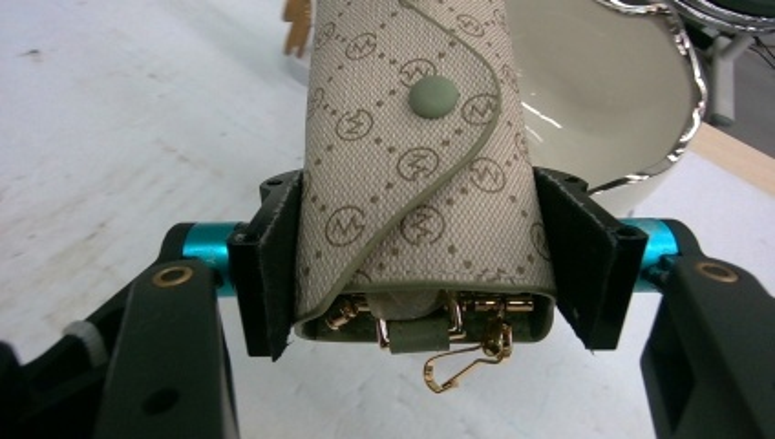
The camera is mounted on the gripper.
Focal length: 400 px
The green snap button seen at (x=434, y=94) is roughly 1.1 cm across.
distance from the green snap button seen at (x=434, y=94) to the small green strap seen at (x=417, y=335) is roughly 5.4 cm
The estimated depth of the green snap button seen at (x=434, y=94) from the camera is 9.0 cm.
The camera depth at the small beige fabric key pouch seen at (x=421, y=235) is 8.3 cm.
